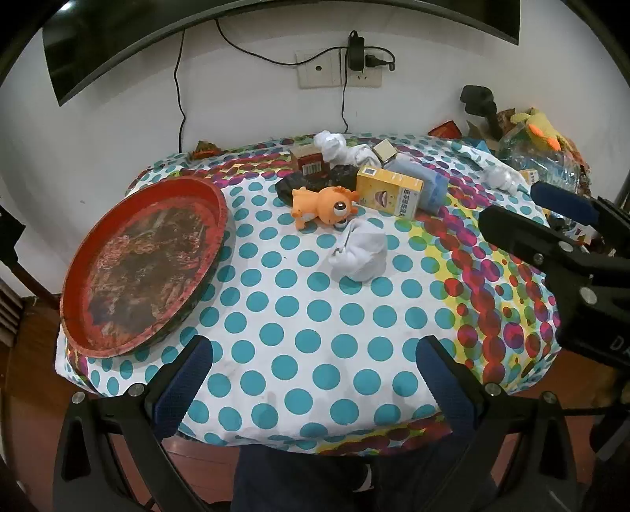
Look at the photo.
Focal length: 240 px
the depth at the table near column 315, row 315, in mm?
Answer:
Looks like 239 mm.
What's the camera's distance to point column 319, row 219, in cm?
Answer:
Roughly 31.9 cm.
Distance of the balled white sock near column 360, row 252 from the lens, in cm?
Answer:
23.3 cm.
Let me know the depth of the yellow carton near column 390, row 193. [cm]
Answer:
29.2 cm, roughly.
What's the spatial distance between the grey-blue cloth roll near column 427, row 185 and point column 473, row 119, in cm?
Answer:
Just about 38.5 cm.
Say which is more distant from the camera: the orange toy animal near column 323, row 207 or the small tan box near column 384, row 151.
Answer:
the small tan box
